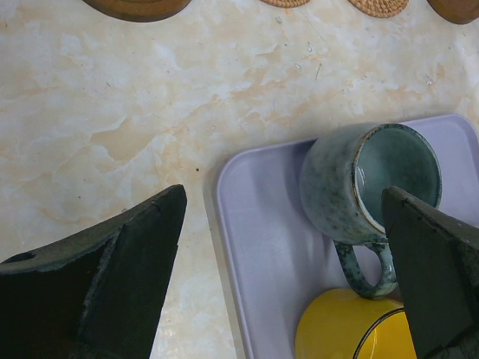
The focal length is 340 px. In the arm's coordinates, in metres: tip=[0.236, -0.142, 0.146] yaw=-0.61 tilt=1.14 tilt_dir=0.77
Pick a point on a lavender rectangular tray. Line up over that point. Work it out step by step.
Lavender rectangular tray: pixel (283, 263)
Spot straight below the gripper: (224, 211)
Offset right in the image ≈ 0.052 m
Offset up in the image ≈ -0.040 m
Image right, in the arm's axes = (cos(yaw), sin(yaw)) = (cos(-0.61), sin(-0.61)) = (0.820, -0.573)
Image up, in the arm's axes = (-sin(yaw), cos(yaw)) = (0.573, 0.820)
Move = offset right × image right + offset up × image up = 0.052 × (0.820, -0.573) + (-0.040) × (0.573, 0.820) = (0.020, -0.063) m
Target = tip + move = (0.236, -0.142) + (0.020, -0.063) = (0.256, -0.205) m
Distance to move = √(0.020² + (-0.063)²) = 0.066 m
Lined up to begin with (within 0.02 m)? 0.066 ≥ 0.02, so no
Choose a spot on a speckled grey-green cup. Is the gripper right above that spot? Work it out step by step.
Speckled grey-green cup: pixel (347, 214)
Spot straight below the gripper: (224, 211)
Offset right in the image ≈ 0.068 m
Offset up in the image ≈ -0.004 m
Image right, in the arm's axes = (cos(yaw), sin(yaw)) = (cos(-0.61), sin(-0.61)) = (0.820, -0.573)
Image up, in the arm's axes = (-sin(yaw), cos(yaw)) = (0.573, 0.820)
Move = offset right × image right + offset up × image up = 0.068 × (0.820, -0.573) + (-0.004) × (0.573, 0.820) = (0.053, -0.042) m
Target = tip + move = (0.236, -0.142) + (0.053, -0.042) = (0.289, -0.184) m
Distance to move = √(0.053² + (-0.042)²) = 0.068 m
Lined up (within 0.02 m)? 0.068 ≥ 0.02, so no
